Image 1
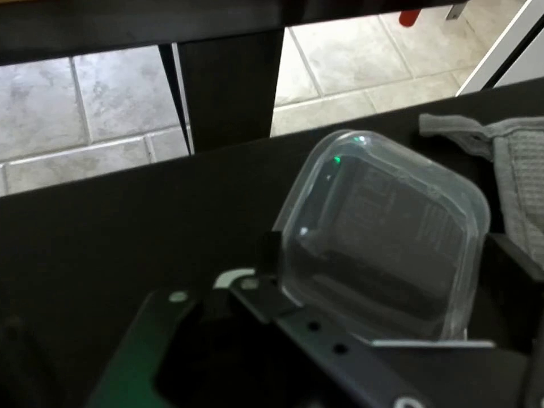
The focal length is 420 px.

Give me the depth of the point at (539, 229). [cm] 18.8
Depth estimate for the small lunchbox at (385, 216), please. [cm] 17.0
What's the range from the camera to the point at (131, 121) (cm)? 100.5
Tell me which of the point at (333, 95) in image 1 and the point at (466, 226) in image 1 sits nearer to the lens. point at (466, 226) in image 1
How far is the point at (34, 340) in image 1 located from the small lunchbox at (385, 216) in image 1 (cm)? 14.3
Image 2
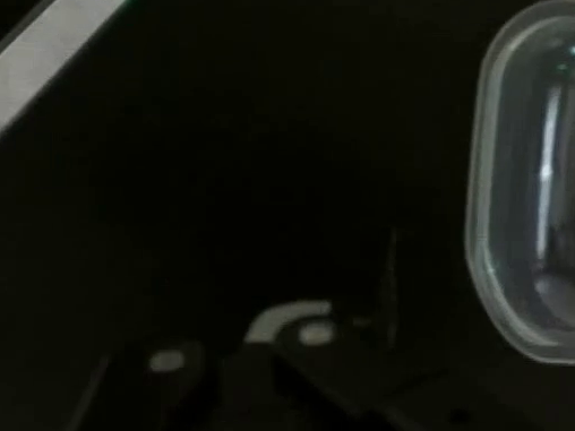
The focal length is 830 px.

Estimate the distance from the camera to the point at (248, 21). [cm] 19.4
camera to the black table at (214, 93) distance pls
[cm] 19.5
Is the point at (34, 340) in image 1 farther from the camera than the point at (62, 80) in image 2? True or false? false
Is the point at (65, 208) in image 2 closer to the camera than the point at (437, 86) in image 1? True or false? true
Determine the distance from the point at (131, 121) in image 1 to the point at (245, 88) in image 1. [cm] 66.9
